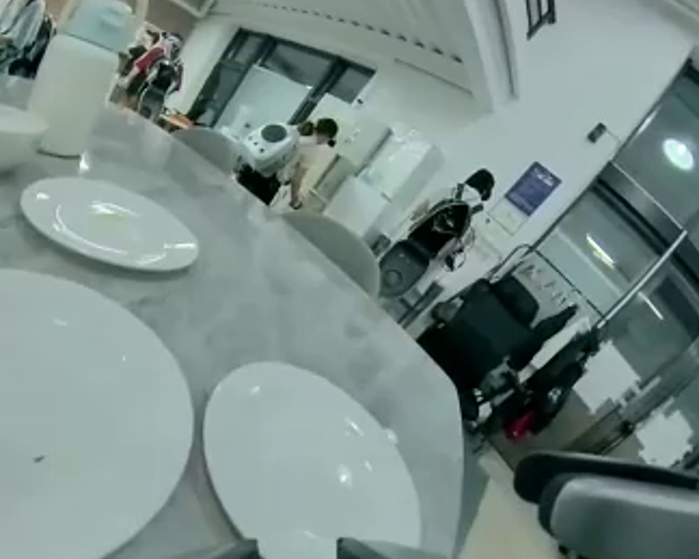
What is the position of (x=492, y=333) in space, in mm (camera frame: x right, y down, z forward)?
(893, 298, 1985)

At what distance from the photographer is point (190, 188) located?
0.477m

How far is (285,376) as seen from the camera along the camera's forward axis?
0.208m

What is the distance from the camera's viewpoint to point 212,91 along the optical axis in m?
4.709

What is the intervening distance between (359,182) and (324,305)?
275.5cm

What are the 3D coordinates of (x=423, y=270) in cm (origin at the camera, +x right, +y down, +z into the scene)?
(53.8, -7.1, 244.3)

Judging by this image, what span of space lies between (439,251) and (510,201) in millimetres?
995

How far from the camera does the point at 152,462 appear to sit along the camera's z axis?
0.316 ft

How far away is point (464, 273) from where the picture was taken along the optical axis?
288.5 cm

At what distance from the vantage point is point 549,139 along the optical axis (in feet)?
9.179

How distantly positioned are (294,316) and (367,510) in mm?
209

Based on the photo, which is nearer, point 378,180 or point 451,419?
point 451,419

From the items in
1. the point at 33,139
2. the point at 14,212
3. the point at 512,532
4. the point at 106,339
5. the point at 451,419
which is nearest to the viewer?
the point at 106,339

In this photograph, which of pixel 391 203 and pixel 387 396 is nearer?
pixel 387 396

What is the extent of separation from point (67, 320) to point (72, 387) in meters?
0.043

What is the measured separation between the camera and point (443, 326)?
2084 millimetres

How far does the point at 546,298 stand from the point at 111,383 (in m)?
3.042

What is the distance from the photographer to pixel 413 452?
257 millimetres

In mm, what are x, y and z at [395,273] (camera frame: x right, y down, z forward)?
(340, -52, 2481)

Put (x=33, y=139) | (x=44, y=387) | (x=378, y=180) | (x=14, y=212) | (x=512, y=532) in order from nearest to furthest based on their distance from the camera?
(x=44, y=387) → (x=14, y=212) → (x=33, y=139) → (x=512, y=532) → (x=378, y=180)

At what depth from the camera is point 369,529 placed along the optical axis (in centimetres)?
14.0

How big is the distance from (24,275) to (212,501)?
15.5 centimetres

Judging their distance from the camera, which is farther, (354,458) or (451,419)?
(451,419)
